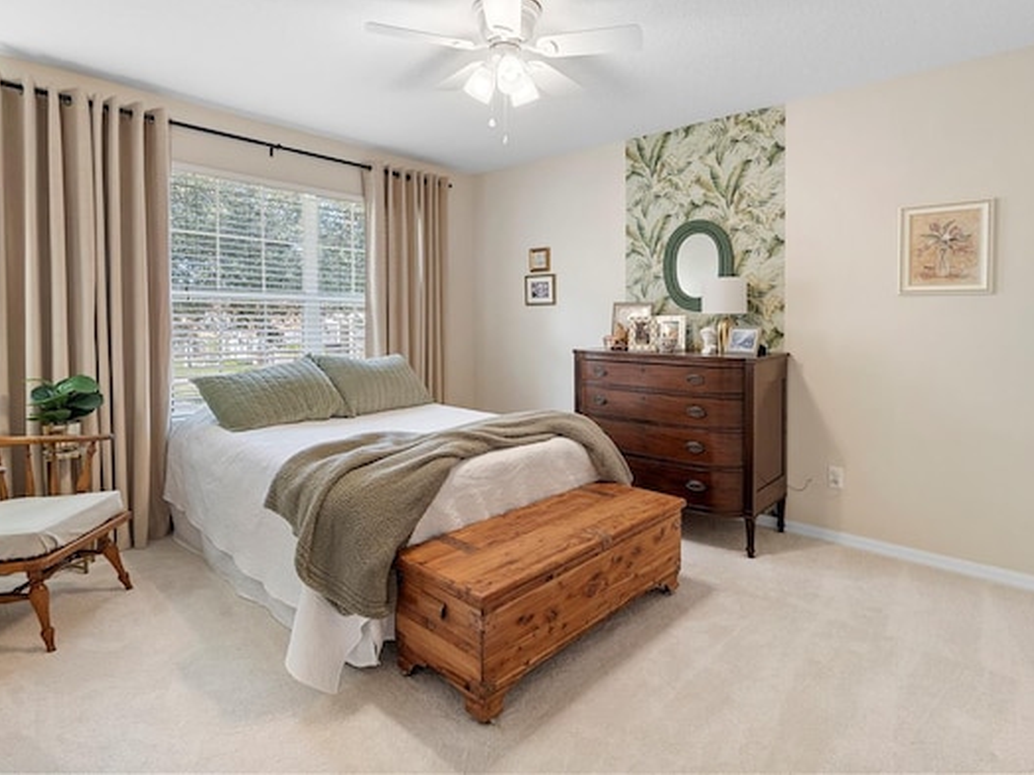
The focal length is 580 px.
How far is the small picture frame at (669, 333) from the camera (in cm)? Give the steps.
Edges: (671, 314), (671, 352)
Actual size ≈ 24.4 cm
Size in pixels = 352 − 314 = 38 px
Depth = focal length × actual size / size in pixels = 580 × 24.4 / 38 = 372.4 cm
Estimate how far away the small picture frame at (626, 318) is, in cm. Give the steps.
Edges: (611, 313), (652, 313)
Actual size ≈ 28.7 cm
Size in pixels = 652 − 611 = 41 px
Depth = focal length × actual size / size in pixels = 580 × 28.7 / 41 = 406.0 cm
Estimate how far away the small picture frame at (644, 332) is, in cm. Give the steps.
Edges: (643, 315), (643, 352)
Actual size ≈ 24.4 cm
Size in pixels = 352 − 315 = 37 px
Depth = focal length × actual size / size in pixels = 580 × 24.4 / 37 = 382.5 cm
